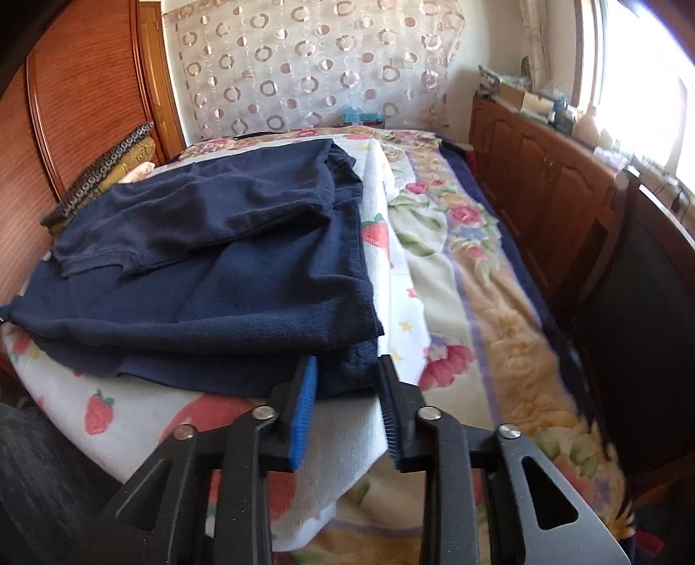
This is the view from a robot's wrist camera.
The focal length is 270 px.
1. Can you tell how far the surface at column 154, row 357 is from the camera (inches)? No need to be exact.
5 inches
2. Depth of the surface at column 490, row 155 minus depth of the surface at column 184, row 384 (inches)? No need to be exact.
52 inches
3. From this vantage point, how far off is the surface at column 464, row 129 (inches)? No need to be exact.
67 inches
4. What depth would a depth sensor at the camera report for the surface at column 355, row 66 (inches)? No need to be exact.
56 inches
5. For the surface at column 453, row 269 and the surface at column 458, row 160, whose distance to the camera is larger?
the surface at column 458, row 160
